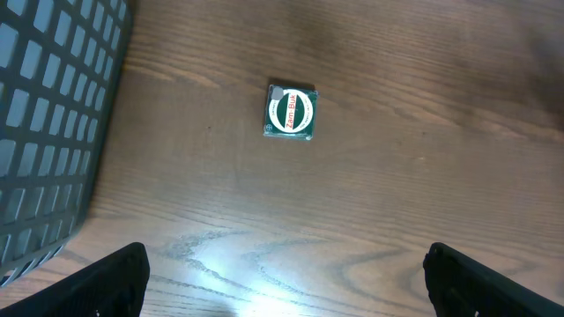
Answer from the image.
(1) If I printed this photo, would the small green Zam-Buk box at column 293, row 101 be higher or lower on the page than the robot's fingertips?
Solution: Higher
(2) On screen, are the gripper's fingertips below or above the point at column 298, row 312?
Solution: Above
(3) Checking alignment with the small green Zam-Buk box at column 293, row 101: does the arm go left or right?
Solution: Right
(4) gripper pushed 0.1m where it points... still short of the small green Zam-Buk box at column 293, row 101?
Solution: Yes
